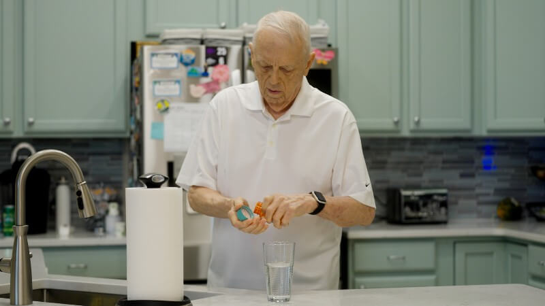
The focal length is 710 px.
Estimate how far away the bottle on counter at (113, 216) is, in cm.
355.9
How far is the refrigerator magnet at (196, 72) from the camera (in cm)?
324.4
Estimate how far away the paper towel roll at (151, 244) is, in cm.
144.9
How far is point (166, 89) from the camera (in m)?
3.234
